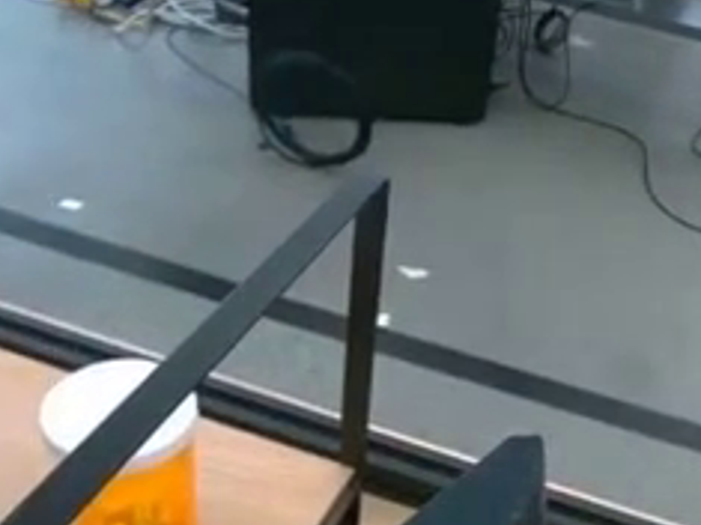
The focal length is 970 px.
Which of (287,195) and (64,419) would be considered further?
(287,195)

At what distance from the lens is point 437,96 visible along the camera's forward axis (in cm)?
238.0

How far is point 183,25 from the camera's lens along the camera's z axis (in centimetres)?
291.6

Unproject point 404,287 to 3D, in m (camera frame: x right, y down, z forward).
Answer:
(0.112, 0.050, 1.940)

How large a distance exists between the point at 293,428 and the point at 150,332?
1451 mm

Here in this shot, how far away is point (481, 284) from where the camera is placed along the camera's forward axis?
77.06 inches

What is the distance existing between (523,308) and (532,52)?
115.8 centimetres

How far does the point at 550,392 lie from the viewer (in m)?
1.706

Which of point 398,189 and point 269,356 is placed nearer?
point 269,356

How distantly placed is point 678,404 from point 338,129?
1103 mm

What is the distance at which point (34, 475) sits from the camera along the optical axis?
0.390m

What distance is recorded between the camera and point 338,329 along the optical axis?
178.9 cm

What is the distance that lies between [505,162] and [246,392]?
1972 millimetres

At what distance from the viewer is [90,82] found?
8.518ft

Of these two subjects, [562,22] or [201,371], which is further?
[562,22]

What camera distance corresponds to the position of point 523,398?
5.545 feet

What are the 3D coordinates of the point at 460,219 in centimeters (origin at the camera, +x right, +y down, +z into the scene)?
(24.8, -9.5, 214.5)

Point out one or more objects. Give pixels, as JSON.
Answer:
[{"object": "orange bottle", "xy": [132, 478]}]
